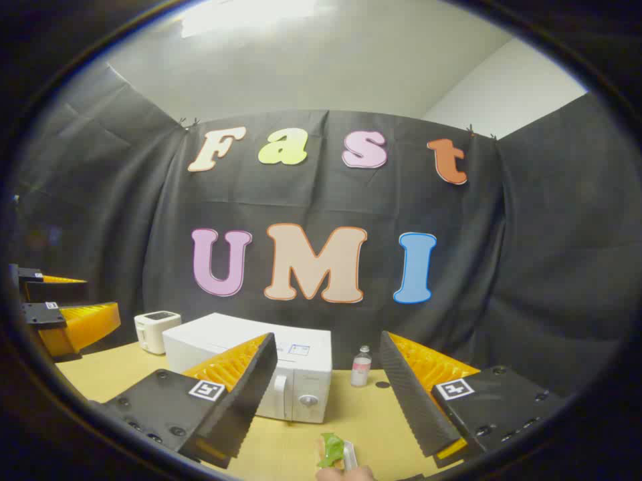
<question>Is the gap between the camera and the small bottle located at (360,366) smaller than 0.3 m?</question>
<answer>no</answer>
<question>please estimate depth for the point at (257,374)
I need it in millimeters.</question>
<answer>98 mm.</answer>
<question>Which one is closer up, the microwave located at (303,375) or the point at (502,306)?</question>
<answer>That would be the microwave located at (303,375).</answer>
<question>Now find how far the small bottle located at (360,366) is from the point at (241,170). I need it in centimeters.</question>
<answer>It's about 102.5 cm.</answer>
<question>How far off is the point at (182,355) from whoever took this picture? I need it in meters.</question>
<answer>Estimated at 0.382 m.</answer>
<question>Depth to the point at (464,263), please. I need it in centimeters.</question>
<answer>About 74.9 cm from the camera.</answer>
